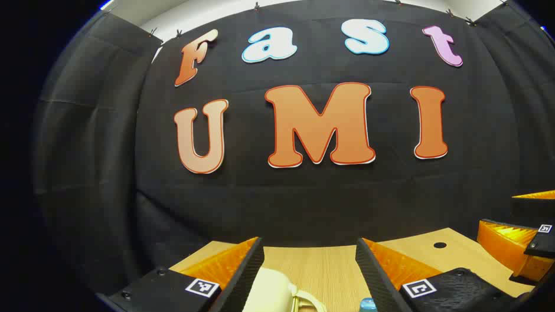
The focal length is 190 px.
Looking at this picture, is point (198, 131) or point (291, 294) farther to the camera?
point (198, 131)

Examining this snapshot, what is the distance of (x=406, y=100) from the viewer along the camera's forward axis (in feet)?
1.85

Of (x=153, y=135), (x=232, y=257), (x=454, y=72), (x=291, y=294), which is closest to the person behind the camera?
(x=232, y=257)

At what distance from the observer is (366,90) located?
595mm

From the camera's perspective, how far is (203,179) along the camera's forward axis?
0.79 metres

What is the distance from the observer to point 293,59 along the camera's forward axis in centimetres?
65.8

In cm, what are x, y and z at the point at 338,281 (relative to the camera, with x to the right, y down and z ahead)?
(16.9, 44.8, 44.7)

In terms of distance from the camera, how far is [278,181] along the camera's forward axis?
2.297 feet

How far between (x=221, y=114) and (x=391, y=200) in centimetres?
77.3

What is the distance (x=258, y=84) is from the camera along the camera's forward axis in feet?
2.26

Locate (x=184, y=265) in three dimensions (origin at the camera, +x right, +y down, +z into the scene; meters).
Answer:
(-0.414, 0.499, 0.589)

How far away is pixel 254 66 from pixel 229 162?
0.45m

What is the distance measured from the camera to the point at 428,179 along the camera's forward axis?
0.55 meters

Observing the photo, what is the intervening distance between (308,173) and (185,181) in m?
0.58

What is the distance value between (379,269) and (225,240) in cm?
88.6

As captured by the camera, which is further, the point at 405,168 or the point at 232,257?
the point at 405,168

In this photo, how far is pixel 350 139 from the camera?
0.62m

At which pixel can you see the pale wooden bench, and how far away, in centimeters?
(329, 273), 49.9 centimeters
